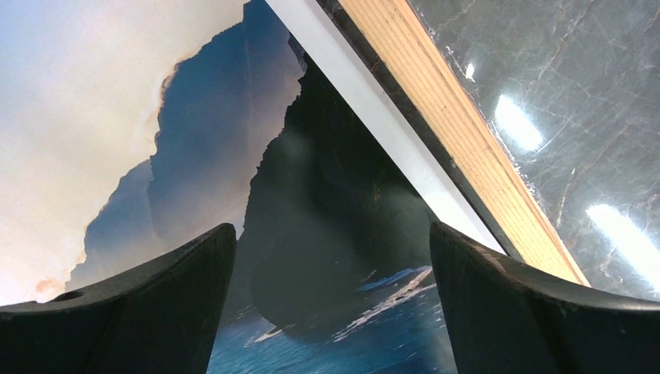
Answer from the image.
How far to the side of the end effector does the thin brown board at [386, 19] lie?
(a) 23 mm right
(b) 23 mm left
a

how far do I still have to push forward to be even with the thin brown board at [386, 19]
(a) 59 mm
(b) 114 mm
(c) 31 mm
a

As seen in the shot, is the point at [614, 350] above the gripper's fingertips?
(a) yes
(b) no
b

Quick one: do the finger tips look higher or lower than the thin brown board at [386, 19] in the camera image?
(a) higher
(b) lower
b

